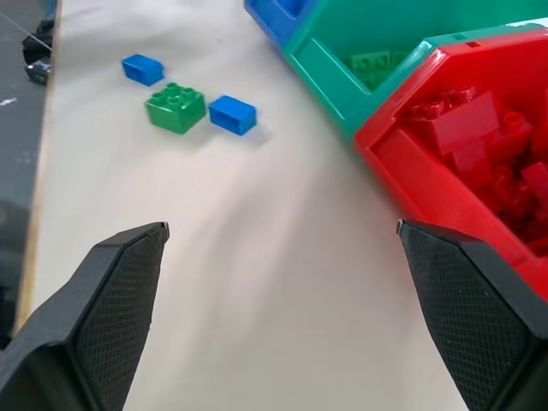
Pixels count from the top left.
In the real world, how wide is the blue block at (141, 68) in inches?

0.9

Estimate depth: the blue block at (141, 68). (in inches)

11.5

